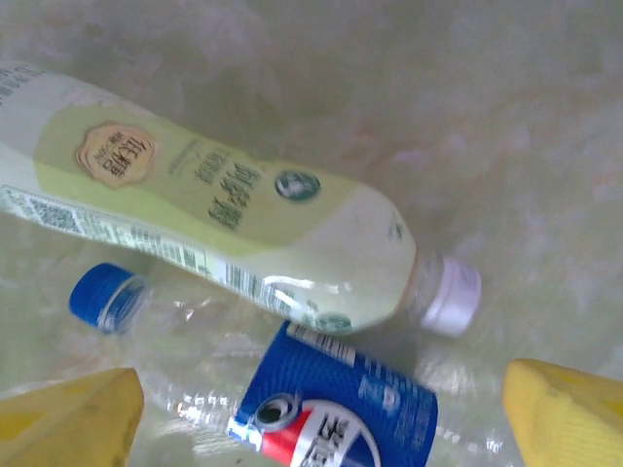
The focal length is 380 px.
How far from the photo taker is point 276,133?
0.622ft

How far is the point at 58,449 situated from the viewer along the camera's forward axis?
67 millimetres

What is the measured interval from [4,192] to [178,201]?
70 mm

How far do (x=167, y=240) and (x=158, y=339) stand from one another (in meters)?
0.10

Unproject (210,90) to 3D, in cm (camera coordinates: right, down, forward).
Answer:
(-5.2, -7.2, 19.0)

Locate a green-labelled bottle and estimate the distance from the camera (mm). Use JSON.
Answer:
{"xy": [215, 215], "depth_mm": 137}

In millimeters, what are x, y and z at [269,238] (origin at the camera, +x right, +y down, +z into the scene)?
(-16, 2, 135)

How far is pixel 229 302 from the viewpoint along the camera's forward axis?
205mm

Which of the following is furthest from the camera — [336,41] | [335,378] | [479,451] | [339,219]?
[479,451]

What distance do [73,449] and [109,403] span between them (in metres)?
0.01

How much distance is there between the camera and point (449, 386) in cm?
19.9

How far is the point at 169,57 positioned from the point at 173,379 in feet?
0.57

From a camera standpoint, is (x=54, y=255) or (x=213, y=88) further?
(x=54, y=255)

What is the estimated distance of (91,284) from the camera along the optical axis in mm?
176

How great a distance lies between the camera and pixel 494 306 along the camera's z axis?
0.19 m

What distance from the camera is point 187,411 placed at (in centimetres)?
21.8

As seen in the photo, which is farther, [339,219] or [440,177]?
[440,177]

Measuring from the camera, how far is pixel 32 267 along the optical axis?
21.6 centimetres

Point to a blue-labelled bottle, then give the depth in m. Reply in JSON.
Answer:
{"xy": [336, 410], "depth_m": 0.153}
